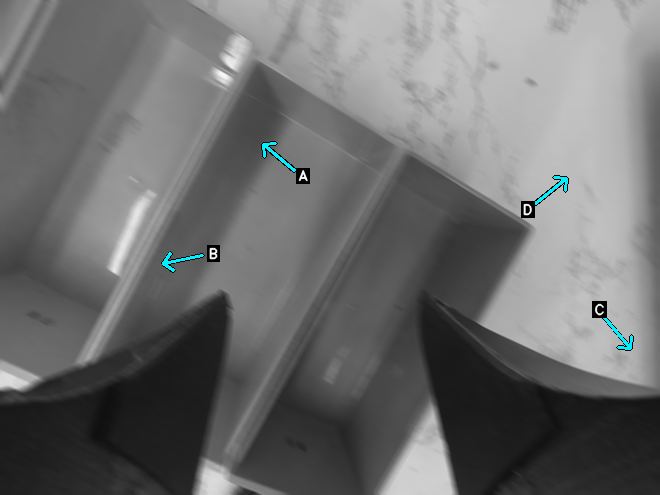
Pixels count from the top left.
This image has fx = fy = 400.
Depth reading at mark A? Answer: ~236 mm
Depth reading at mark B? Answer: ~206 mm
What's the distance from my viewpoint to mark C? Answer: ~288 mm
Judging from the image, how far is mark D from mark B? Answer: ~255 mm
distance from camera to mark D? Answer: ~265 mm
